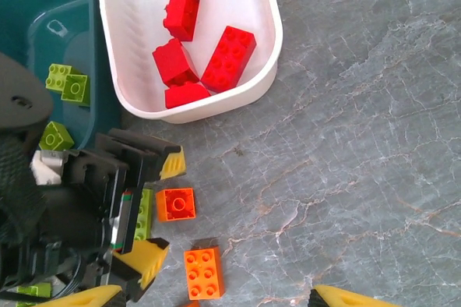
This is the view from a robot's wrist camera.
If the lime-green brick at (57,139) were knocked directly away from the red lego at (237,44), would it slide toward the right or left edge of the picture?
Answer:
left
To push the red lego at (237,44) away from the lime-green brick at (57,139), which side of the red lego at (237,44) does my hand go on, right or left, from the camera's view?
Answer:
left
With y measured upward from the image's bottom edge, is the y of the lime-green brick at (57,139) less than the y of the red lego at (237,44)?
Answer:
yes
